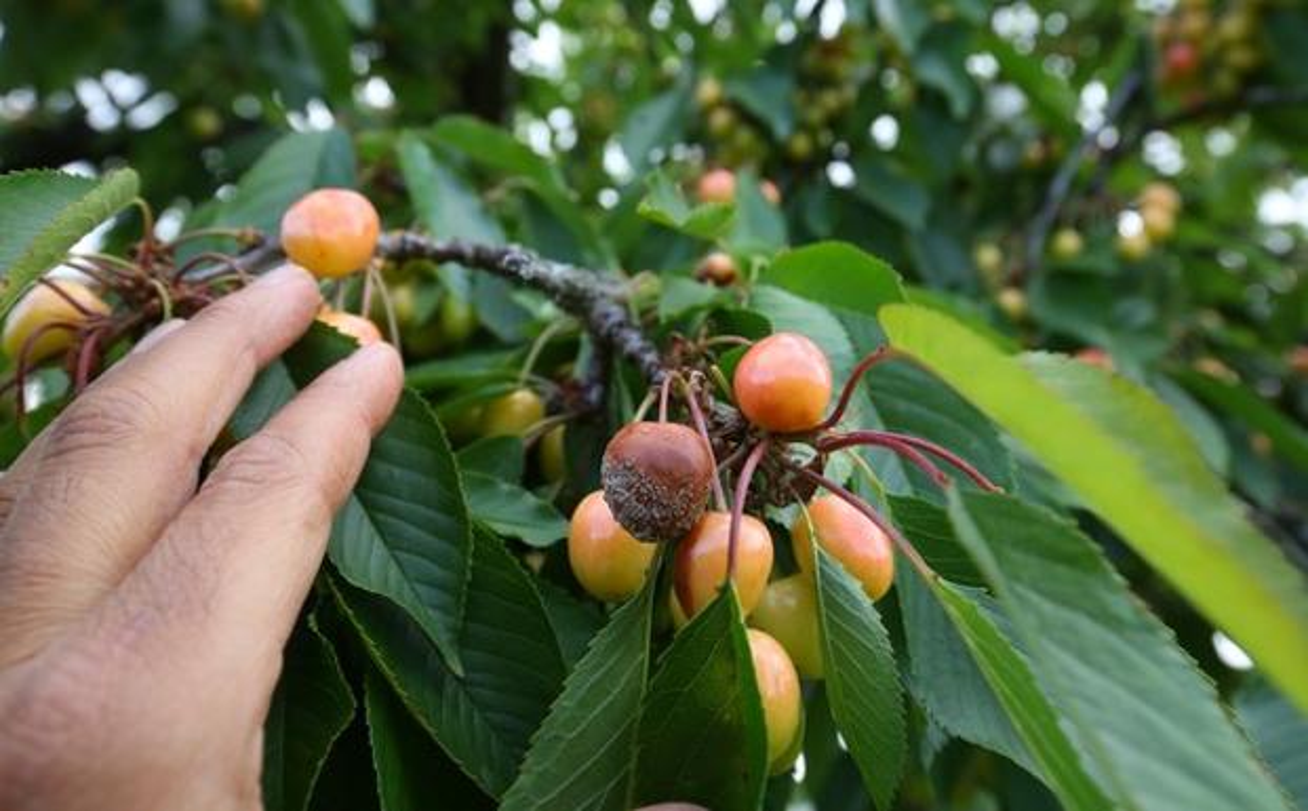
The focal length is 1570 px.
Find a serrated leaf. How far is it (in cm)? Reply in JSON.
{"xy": [388, 500], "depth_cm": 26.5}
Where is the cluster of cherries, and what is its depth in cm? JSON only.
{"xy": [742, 540], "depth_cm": 23.4}
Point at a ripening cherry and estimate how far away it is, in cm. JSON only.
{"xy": [778, 698], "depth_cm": 23.2}
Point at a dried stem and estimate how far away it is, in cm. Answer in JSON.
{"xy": [870, 517], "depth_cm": 23.3}
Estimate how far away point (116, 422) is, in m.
0.239
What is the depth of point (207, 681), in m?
0.203
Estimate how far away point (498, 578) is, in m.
0.262
